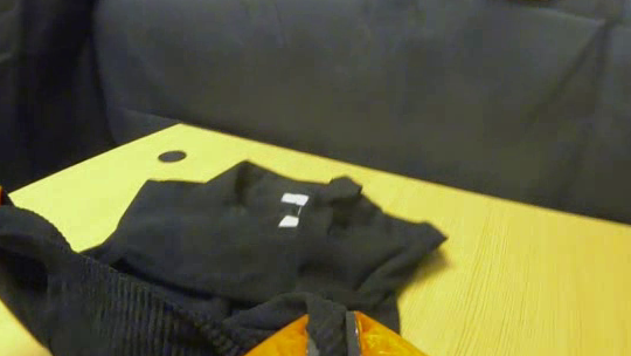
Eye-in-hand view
<question>How far does the spot at (437, 97) lie from the point of view of this shot?
[A] 83.7 cm [B] 56.5 cm</question>
<answer>B</answer>
<question>How far does the spot at (491, 227) lie from the point of view of this shot?
[A] 28.3 cm [B] 42.3 cm [C] 19.0 cm [D] 63.2 cm</question>
<answer>B</answer>
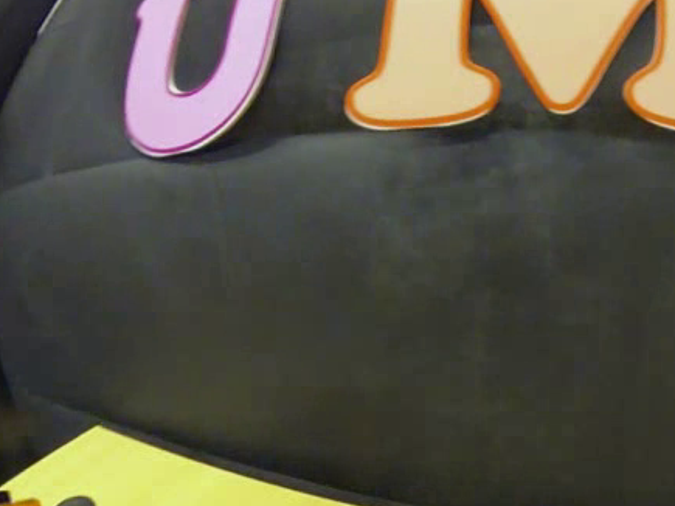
<question>How far does the spot at (185, 289) lie from the point of view of this shot?
[A] 78.6 cm [B] 28.2 cm [C] 47.1 cm</question>
<answer>C</answer>
<question>How far does the spot at (354, 303) lie from the point of view of this shot?
[A] 39.2 cm [B] 24.5 cm</question>
<answer>A</answer>
